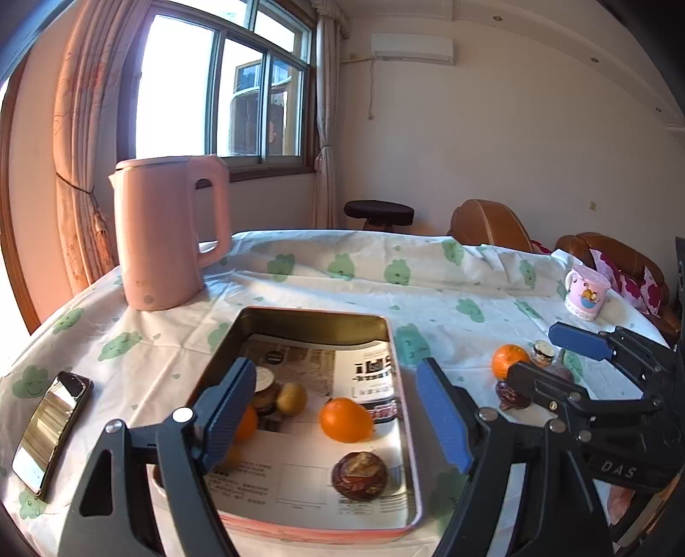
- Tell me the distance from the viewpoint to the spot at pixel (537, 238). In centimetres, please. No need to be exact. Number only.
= 201
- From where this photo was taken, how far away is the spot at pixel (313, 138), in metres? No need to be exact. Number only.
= 2.05
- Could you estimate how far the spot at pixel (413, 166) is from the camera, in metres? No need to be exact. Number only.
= 2.20
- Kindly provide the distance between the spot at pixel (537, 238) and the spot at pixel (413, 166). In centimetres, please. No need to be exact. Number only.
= 146
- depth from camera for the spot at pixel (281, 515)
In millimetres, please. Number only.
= 120
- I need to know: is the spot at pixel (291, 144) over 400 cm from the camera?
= no
